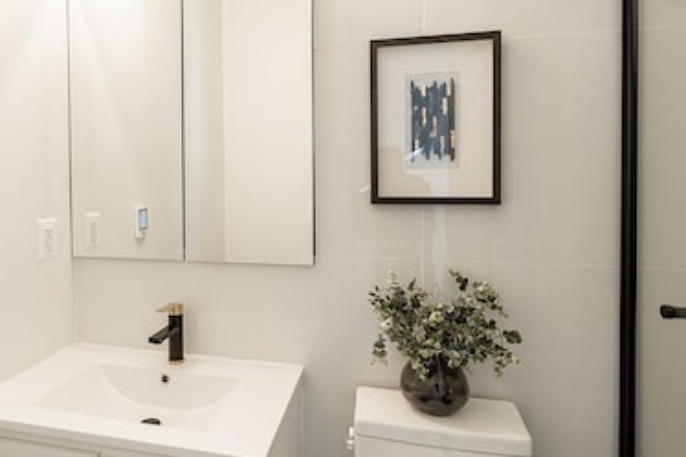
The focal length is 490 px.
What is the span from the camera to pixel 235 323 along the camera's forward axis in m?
1.46

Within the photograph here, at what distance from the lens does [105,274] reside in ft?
4.92

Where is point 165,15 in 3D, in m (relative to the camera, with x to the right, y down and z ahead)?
(-0.54, -0.65, 1.39)

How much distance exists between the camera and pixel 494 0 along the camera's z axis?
1296 mm

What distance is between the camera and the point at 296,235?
1404 millimetres

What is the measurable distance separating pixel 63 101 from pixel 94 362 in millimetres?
810

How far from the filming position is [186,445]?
101cm

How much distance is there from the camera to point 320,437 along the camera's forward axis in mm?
1455

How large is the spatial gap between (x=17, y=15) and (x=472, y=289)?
1430mm

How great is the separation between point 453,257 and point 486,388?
0.35m

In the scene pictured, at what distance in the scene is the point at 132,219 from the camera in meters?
1.47

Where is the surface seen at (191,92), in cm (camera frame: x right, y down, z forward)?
(-46, -41, 141)

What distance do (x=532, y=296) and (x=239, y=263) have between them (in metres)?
0.79

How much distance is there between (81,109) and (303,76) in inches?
28.8

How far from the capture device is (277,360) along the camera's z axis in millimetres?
1454

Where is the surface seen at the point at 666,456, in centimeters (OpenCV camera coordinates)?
(70, 49, 127)

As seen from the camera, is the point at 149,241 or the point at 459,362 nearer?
the point at 459,362

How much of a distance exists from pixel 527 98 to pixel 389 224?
47 centimetres

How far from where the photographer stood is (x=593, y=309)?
53.8 inches
